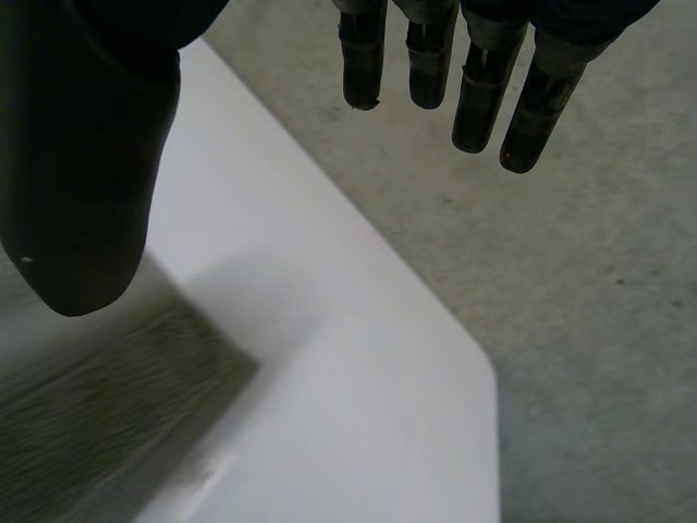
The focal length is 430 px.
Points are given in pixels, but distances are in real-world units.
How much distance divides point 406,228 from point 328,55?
10.36 inches

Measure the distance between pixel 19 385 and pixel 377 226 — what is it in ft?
1.573

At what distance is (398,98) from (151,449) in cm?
49.2

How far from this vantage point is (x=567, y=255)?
1.889 feet

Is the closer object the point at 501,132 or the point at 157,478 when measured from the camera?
the point at 157,478

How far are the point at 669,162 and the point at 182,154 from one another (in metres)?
0.554

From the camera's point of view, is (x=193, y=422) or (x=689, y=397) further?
(x=689, y=397)

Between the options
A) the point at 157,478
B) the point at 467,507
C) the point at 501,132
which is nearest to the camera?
the point at 157,478

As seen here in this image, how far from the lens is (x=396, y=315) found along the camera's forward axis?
1.768ft

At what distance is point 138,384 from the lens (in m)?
0.283

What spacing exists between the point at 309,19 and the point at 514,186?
354mm

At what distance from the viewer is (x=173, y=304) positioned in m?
0.333

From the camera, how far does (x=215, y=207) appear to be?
0.414 m

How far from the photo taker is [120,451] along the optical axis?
0.829 feet

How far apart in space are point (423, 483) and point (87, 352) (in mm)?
301

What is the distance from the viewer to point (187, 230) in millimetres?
375

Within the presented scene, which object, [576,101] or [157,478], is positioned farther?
[576,101]

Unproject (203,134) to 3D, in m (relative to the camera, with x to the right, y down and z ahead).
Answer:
(-0.155, -0.135, 0.469)

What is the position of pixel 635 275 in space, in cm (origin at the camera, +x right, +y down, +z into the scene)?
(38.2, 2.2, 55.8)

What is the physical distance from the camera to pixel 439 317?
0.619m

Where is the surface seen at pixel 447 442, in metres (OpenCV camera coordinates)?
(0.108, 0.195, 0.451)

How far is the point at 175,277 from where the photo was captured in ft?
1.131

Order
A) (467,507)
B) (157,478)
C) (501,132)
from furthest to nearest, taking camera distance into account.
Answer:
(501,132), (467,507), (157,478)
